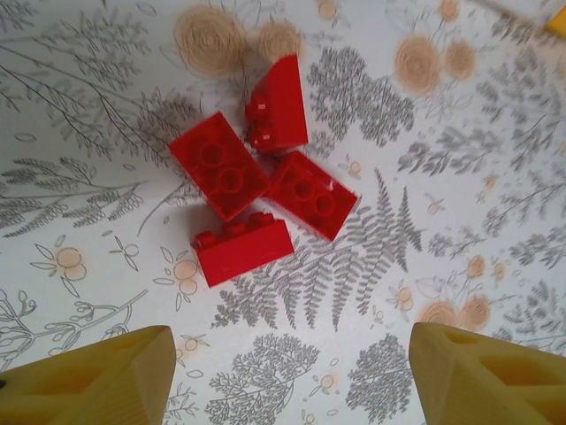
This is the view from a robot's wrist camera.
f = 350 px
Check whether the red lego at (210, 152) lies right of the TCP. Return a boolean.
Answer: false
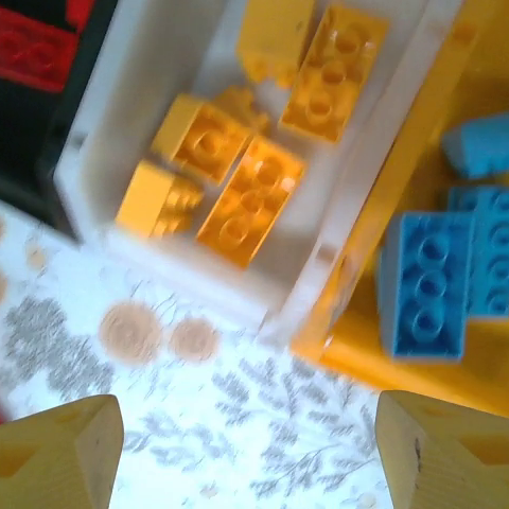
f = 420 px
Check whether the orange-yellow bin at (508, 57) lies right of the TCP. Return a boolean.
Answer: true
